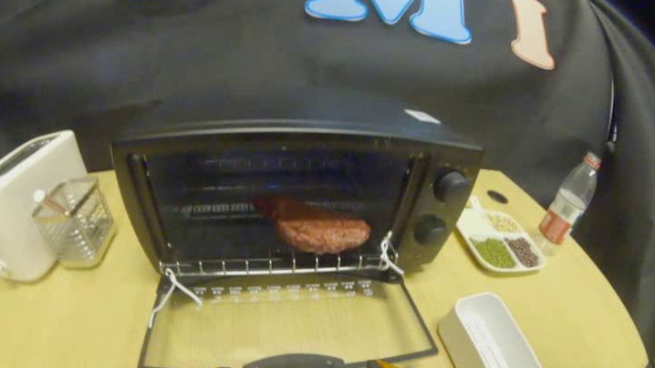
<question>What's the distance to the food at (321, 231) from the camera position? (Unit: centimeters)</question>
<answer>It's 29.6 centimetres away.</answer>
<question>What's the distance to the spot at pixel (296, 276) from the camera position? (Unit: centimeters)</question>
<answer>It's 32.4 centimetres away.</answer>
<question>What's the distance to the wooden bench at (52, 343) from the camera position? (Unit: centimeters)</question>
<answer>It's 16.7 centimetres away.</answer>
<question>What's the distance to the spot at pixel (301, 76) from the camera position? (Unit: centimeters)</question>
<answer>It's 52.3 centimetres away.</answer>
<question>What's the distance to the spot at pixel (476, 299) from the camera position? (Unit: centimeters)</question>
<answer>It's 27.8 centimetres away.</answer>
